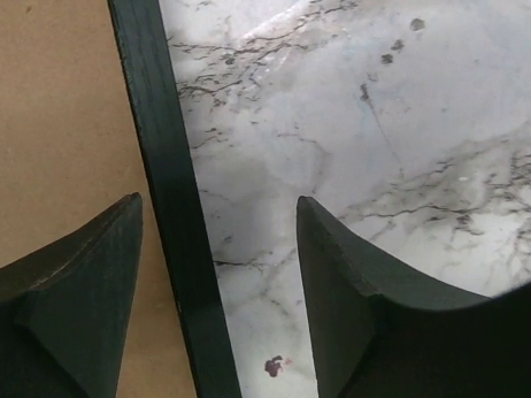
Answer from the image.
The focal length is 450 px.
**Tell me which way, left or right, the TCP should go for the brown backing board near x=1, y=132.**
left

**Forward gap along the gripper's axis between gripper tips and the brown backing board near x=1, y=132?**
2.6 cm

